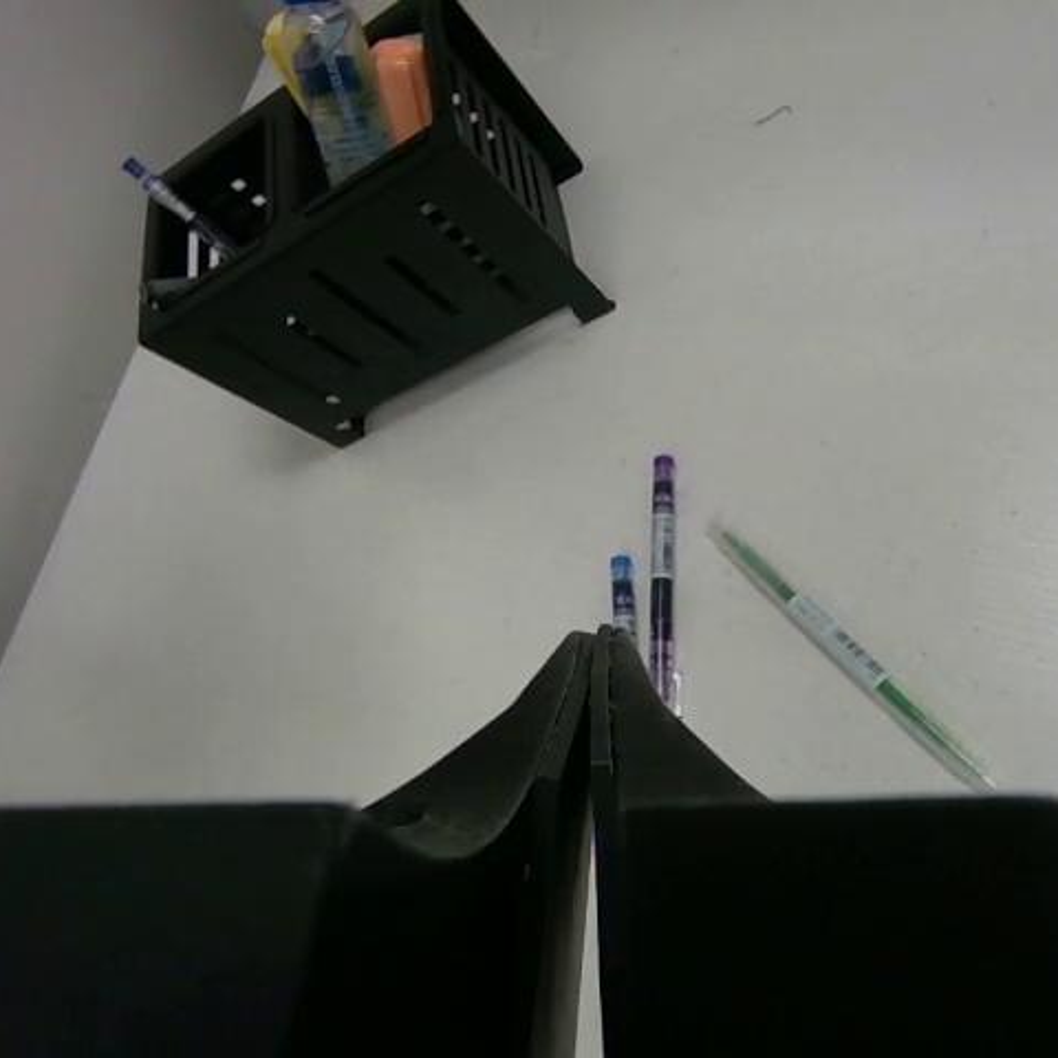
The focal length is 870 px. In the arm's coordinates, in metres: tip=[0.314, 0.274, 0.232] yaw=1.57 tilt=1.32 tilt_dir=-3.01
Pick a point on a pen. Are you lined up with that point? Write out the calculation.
Pen: pixel (862, 671)
Going straight down, the gripper lands at: (880, 788)
Offset right in the image ≈ -0.001 m
Offset up in the image ≈ 0.043 m
Image right, in the arm's axes = (cos(yaw), sin(yaw)) = (cos(1.57), sin(1.57)) = (0.001, 1.000)
Image up, in the arm's axes = (-sin(yaw), cos(yaw)) = (-1.000, 0.001)
Move = offset right × image right + offset up × image up = -0.001 × (0.001, 1.000) + 0.043 × (-1.000, 0.001) = (-0.043, -0.001) m
New position = tip + move = (0.314, 0.274) + (-0.043, -0.001) = (0.271, 0.273) m
Length of the move = √((-0.043)² + (-0.001)²) = 0.043 m
Lined up (within 0.02 m)? 0.043 ≥ 0.02, so no
